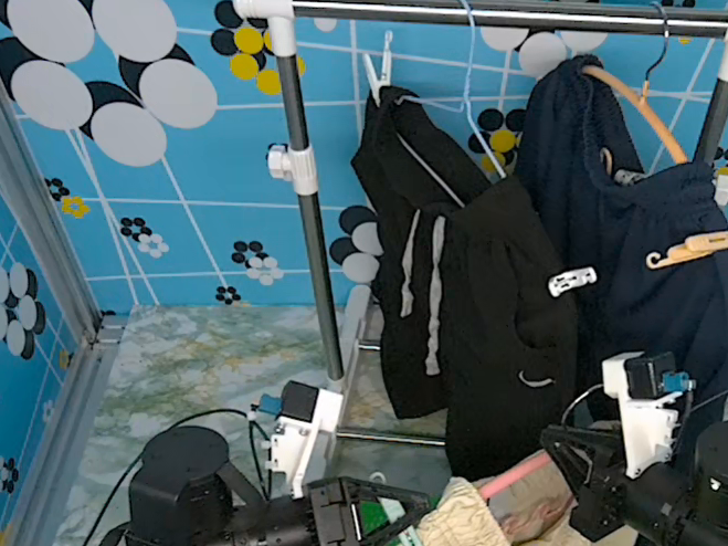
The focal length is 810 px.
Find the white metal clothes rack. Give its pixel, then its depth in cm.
(293, 161), 82.4 cm
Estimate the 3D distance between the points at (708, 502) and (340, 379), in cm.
62.6
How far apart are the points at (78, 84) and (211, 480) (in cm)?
67.4
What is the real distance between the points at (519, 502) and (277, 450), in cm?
29.2
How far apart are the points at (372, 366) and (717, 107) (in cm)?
59.4
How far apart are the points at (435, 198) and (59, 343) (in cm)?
66.2
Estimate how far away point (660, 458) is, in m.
0.633
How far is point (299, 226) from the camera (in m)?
0.889
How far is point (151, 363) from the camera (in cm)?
118.4
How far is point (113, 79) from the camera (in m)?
0.975
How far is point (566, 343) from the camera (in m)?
0.748
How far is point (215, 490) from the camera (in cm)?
54.4
